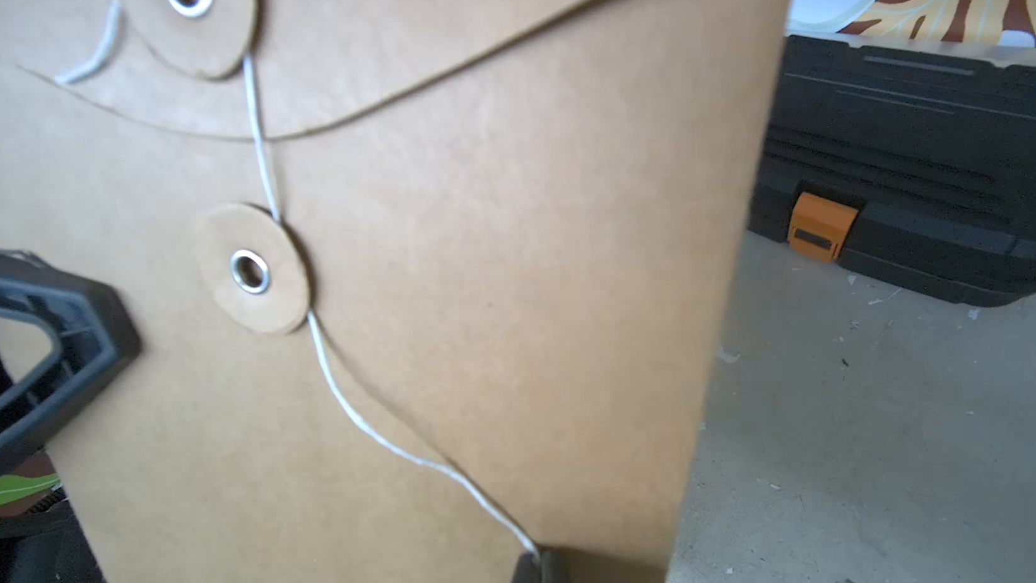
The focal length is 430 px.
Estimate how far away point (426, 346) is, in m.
0.08
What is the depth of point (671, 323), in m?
0.07
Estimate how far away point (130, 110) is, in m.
0.08
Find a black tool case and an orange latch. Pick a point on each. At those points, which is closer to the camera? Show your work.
Black tool case: at (978, 160), depth ≈ 26.6 cm
Orange latch: at (823, 220), depth ≈ 30.0 cm
Comparison: 26.6 < 30.0
Closer to the camera: black tool case
